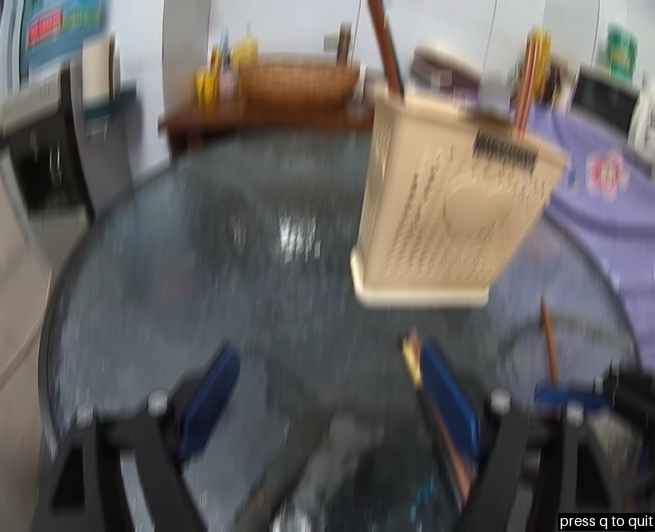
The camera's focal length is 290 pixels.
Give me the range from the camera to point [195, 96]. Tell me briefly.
That's 839 millimeters.
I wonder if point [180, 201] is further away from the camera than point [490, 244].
Yes.
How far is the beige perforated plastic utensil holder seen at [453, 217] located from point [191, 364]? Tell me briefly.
roughly 203 millimeters
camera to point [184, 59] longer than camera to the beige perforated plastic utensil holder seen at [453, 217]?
Yes.
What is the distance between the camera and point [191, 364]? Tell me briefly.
Depth: 173 millimeters.
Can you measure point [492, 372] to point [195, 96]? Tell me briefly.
Approximately 1151 millimeters.
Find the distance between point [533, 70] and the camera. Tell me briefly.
I'd estimate 160 millimeters.
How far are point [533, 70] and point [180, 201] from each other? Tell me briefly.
That's roughly 416 millimeters.
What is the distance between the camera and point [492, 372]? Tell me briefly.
189 millimeters from the camera.
